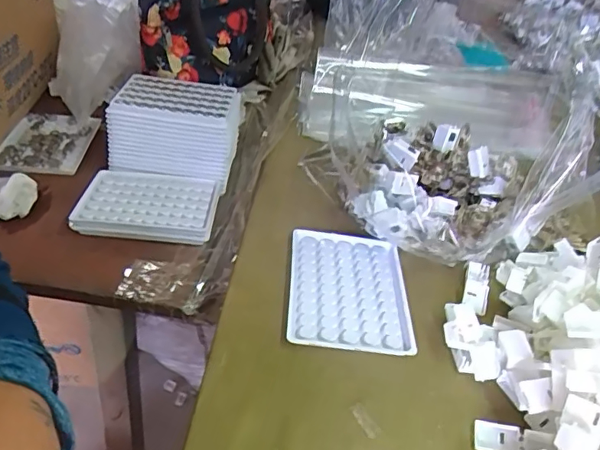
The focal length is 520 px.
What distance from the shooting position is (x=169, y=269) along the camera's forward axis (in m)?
0.474

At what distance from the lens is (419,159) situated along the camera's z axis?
0.488 meters

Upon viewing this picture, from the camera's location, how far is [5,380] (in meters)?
0.267

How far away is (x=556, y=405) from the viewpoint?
1.030 ft

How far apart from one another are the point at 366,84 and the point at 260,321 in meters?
0.454

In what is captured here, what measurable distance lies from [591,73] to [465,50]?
0.198 meters

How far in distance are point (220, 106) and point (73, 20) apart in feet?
0.715

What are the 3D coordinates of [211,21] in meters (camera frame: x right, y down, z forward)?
(-0.114, -0.262, 0.669)

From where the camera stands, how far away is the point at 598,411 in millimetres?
293

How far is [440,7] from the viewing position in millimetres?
865

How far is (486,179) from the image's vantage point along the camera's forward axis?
47.6cm

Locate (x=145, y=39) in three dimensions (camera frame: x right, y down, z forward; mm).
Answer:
(-177, -213, 596)

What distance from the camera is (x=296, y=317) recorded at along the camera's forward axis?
38.5 centimetres

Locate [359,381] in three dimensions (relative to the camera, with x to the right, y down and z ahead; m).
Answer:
(0.040, 0.106, 0.353)

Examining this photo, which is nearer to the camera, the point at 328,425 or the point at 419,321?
the point at 328,425

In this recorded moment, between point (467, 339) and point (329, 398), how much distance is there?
110mm

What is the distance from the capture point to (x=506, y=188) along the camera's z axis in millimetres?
481

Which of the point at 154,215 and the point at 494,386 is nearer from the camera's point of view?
the point at 494,386

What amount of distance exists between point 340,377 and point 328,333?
0.036 metres

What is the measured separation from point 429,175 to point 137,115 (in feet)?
0.997

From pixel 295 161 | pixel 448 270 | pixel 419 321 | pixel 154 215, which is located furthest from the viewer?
pixel 295 161

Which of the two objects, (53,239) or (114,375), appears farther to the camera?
(114,375)

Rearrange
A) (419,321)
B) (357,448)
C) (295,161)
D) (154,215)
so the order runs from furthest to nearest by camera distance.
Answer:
(295,161) → (154,215) → (419,321) → (357,448)
